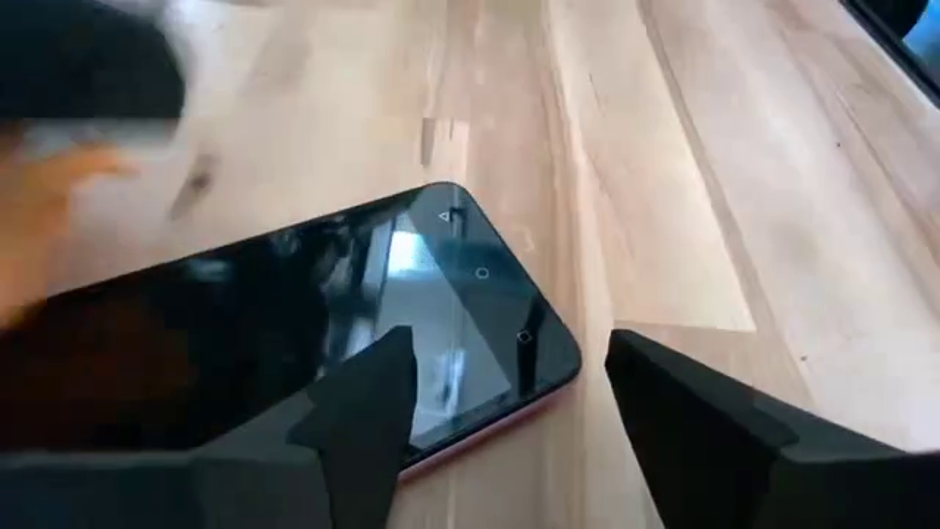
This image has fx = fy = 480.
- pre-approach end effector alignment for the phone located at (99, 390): left by 10.5 cm / down by 1.4 cm
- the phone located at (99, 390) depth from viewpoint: 11.9 cm
